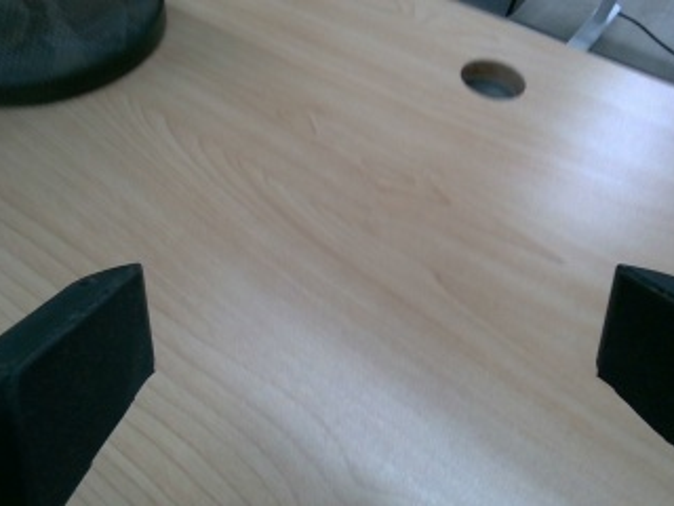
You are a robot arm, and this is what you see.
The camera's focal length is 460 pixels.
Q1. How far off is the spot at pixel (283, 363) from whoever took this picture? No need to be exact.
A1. 9 in, roughly.

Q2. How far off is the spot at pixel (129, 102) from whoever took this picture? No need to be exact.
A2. 12 in, roughly.

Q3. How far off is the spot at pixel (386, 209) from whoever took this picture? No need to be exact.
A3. 11 in, roughly.

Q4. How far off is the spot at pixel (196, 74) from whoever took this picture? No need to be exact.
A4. 13 in, roughly.

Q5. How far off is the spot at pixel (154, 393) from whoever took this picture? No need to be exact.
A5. 8 in, roughly.

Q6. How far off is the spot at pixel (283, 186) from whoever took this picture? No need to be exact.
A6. 11 in, roughly.

